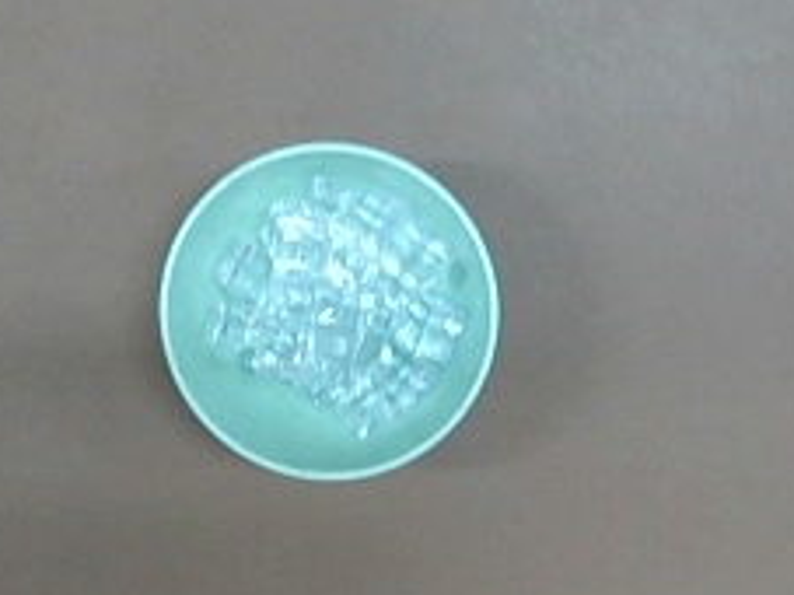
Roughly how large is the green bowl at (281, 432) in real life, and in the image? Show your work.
Actual size ≈ 13.6 cm
Opposite edges: (330, 145), (330, 481)
Apparent size = 481 − 145 = 336 px
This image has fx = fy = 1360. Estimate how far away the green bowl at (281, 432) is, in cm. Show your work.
Distance from the camera = focal length × actual size ÷ apparent size = 1360 × 13.6 ÷ 336 = 55.0 cm
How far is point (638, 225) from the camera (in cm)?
58.8
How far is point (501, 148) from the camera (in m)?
0.583
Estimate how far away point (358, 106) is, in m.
0.579
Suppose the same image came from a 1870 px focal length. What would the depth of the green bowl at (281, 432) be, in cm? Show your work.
Distance from the camera = focal length × actual size ÷ apparent size = 1870 × 13.6 ÷ 336 = 75.7 cm
